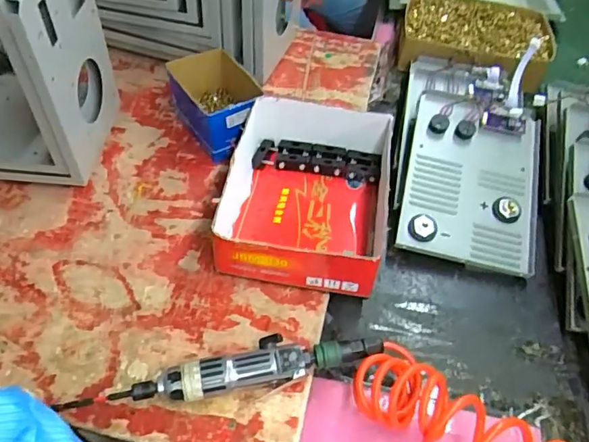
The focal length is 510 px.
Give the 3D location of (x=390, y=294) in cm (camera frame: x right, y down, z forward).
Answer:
(12.4, 9.5, 65.4)

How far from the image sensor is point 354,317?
0.628 m

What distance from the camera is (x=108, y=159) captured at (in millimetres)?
771

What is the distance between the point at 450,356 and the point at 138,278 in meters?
0.394

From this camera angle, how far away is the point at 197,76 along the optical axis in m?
0.830

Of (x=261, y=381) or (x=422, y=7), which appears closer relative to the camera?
(x=261, y=381)

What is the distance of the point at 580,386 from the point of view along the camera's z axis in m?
0.592

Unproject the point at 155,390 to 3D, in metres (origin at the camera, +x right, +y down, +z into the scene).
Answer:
(-0.145, 0.177, 0.526)

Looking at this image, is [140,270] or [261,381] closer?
[261,381]

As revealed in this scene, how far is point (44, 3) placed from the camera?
560 mm

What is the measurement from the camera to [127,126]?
834 millimetres

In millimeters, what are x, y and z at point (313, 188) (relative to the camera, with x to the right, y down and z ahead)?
(27, -46, 726)

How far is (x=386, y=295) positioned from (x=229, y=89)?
0.436 m

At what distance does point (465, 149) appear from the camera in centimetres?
75.2

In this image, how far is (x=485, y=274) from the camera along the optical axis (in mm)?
685

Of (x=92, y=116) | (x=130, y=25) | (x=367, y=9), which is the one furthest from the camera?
(x=367, y=9)

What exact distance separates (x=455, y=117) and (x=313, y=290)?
1.179 feet

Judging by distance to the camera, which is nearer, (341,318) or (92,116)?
(341,318)

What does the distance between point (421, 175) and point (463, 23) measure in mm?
411

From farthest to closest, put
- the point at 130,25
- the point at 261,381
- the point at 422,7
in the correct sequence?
the point at 422,7 → the point at 130,25 → the point at 261,381

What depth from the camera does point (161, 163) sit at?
2.523 feet

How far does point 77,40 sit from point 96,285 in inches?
12.26

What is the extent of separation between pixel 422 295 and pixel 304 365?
20.5cm
